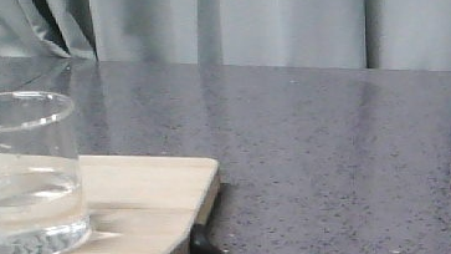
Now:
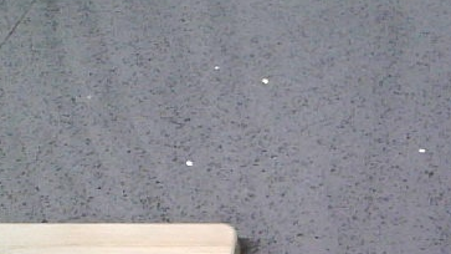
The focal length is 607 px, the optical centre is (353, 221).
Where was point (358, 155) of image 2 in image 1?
[331, 145]
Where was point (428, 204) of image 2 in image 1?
[392, 169]
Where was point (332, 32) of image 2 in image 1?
[310, 90]
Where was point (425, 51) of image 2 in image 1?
[390, 100]
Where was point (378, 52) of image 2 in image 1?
[349, 100]
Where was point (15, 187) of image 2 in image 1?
hidden
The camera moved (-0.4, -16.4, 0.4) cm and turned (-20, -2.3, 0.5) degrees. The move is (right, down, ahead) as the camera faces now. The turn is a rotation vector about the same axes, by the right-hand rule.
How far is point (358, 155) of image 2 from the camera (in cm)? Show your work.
Match in image 1: (331, 145)
Lens distortion: small
Corrected for the turn = (331, 145) rotated by (20, 2.3, -0.5) degrees = (353, -90)
Parallax in y = -90 - 155 = -245 px
Pixels from centre = -90 - 221 = -311 px
Depth = (focal length * move down - pixels from centre * move ahead) / parallax = (607 * (-16.4) - (-311) * 0.4) / (-245) = (-9954.8 - (-124.4)) / (-245) = -9830.4 / (-245) = 40.1 cm
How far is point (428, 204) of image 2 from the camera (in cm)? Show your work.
Match in image 1: (392, 169)
Lens distortion: small
Corrected for the turn = (392, 169) rotated by (20, 2.3, -0.5) degrees = (420, -62)
Parallax in y = -62 - 204 = -266 px
Pixels from centre = -62 - 221 = -283 px
Depth = (focal length * move down - pixels from centre * move ahead) / parallax = (607 * (-16.4) - (-283) * 0.4) / (-266) = (-9954.8 - (-113.2)) / (-266) = -9841.6 / (-266) = 37.0 cm
